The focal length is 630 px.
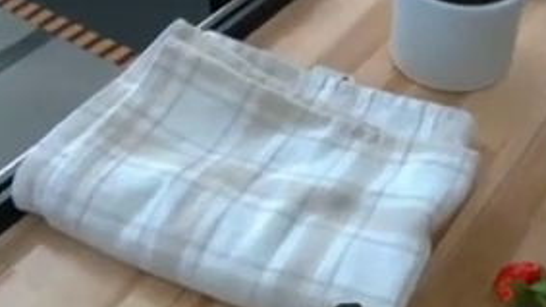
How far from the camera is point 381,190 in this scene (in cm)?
37.3

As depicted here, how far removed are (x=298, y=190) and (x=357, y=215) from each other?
4.1 centimetres

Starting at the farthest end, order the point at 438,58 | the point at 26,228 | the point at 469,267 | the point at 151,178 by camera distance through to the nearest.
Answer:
1. the point at 438,58
2. the point at 26,228
3. the point at 151,178
4. the point at 469,267

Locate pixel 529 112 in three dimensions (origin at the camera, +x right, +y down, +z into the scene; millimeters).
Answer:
(195, -32, 457)

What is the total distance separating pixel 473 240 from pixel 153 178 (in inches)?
7.85

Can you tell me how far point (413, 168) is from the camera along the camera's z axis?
38.3cm

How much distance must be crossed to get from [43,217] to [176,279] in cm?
9.7

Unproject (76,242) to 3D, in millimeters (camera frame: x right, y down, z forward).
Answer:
(-119, 56, 408)

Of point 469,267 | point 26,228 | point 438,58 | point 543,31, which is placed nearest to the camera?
point 469,267

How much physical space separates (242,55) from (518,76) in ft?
0.71

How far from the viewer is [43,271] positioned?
0.40 metres

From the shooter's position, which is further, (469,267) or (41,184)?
(41,184)

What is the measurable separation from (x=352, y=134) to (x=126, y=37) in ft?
5.58

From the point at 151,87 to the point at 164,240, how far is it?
0.381ft

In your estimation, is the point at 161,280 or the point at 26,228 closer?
the point at 161,280

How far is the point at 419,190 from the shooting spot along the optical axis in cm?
36.3

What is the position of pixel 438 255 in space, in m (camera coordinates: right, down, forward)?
(0.103, 0.063, 0.374)

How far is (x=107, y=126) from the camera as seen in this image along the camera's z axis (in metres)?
0.42

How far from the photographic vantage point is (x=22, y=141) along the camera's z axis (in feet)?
5.70

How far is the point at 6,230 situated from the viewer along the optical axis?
0.42 m

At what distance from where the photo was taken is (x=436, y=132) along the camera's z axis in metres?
0.42

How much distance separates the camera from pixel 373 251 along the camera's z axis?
0.34 meters

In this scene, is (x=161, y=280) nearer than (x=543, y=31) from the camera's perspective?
Yes
